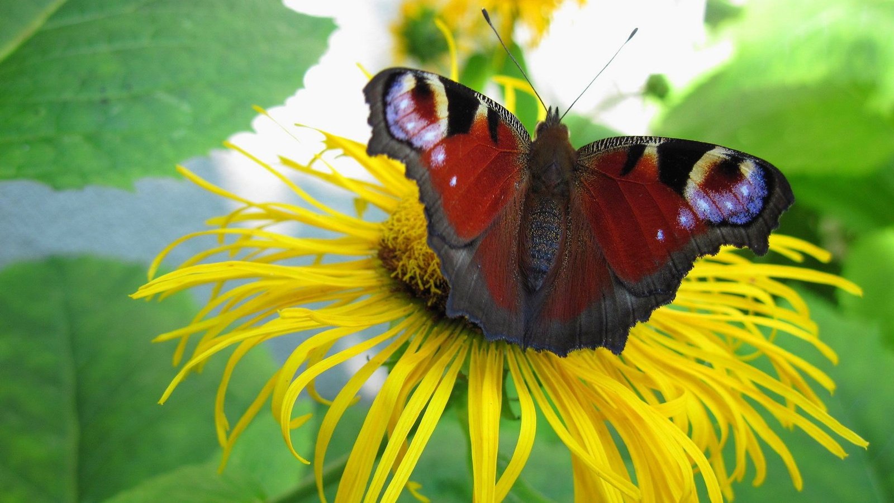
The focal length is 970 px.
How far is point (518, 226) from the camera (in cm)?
12.7
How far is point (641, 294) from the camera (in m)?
0.12
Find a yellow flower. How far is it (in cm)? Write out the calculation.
Position in the image: (433, 352)
Endpoints: (144, 287), (862, 443)
Size in the image = sqrt((862 - 144)^2 + (443 - 287)^2) = 735 px
Physical size: about 9.3 cm
Distance from the camera = focal length * physical size / size in the image = 970 * 9.3 / 735 = 12.3 cm
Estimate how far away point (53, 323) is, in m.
0.16
